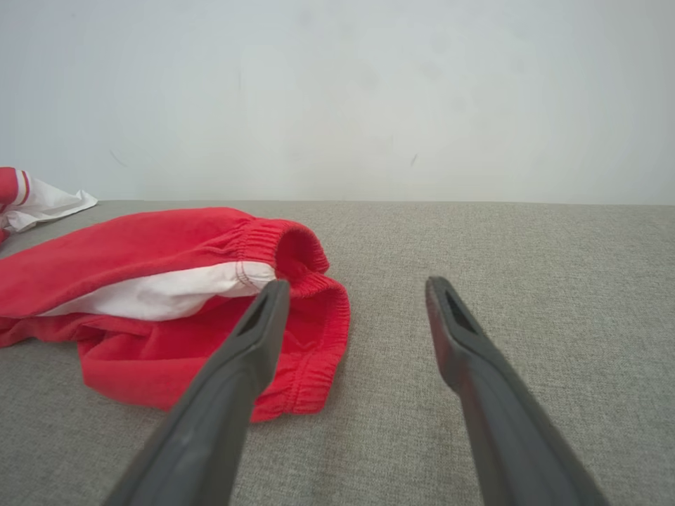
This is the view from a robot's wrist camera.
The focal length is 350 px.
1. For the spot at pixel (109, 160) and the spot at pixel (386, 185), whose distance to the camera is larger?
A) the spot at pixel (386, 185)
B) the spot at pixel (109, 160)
B
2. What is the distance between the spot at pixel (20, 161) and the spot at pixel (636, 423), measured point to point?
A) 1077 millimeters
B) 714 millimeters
A
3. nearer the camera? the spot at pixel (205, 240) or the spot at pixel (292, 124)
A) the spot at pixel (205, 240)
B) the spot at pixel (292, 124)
A
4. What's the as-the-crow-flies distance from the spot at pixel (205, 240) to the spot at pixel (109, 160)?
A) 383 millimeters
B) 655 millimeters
B
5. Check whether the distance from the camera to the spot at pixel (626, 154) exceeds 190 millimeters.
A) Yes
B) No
A
